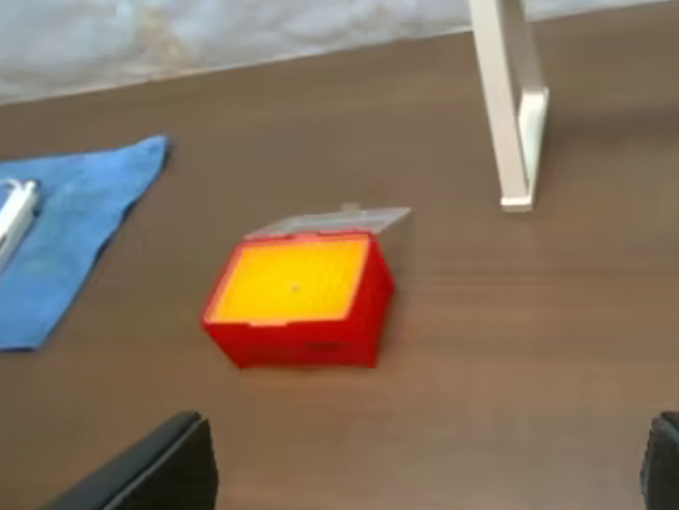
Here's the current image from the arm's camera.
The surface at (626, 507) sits 34.8 cm from the camera.
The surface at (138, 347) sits 59.3 cm from the camera.
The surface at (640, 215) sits 48.3 cm from the camera.
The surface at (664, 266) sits 44.2 cm from the camera.
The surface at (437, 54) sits 76.2 cm from the camera.
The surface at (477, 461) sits 40.1 cm from the camera.
